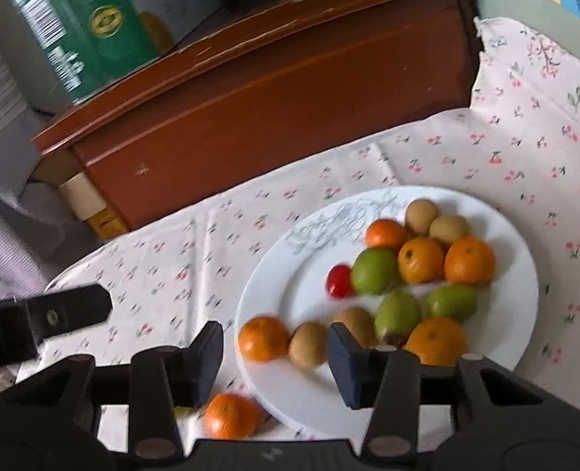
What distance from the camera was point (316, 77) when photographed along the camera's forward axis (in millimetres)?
358

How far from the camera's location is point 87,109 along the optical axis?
339mm

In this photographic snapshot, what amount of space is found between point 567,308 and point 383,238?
134 mm

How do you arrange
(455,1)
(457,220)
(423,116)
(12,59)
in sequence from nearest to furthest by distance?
(457,220), (455,1), (423,116), (12,59)

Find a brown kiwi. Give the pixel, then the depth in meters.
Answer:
(308, 344), 0.228 meters

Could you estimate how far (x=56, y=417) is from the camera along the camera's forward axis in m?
0.06

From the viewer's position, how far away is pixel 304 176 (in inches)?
15.71

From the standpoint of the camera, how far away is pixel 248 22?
305 mm

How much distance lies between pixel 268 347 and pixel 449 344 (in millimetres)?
106

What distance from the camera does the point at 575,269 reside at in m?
0.21

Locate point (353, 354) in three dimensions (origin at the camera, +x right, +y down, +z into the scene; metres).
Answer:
(0.017, 0.031, 0.101)

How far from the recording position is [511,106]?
31.6 cm

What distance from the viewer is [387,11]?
12.45 inches

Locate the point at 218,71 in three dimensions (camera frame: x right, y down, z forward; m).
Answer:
(-0.065, -0.152, 0.344)

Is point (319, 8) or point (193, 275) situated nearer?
point (319, 8)

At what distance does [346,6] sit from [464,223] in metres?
0.21

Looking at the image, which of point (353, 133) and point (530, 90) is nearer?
point (530, 90)

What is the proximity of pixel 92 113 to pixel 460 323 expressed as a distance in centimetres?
36.2

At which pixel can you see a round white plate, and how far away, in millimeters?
(512, 247), 232 millimeters
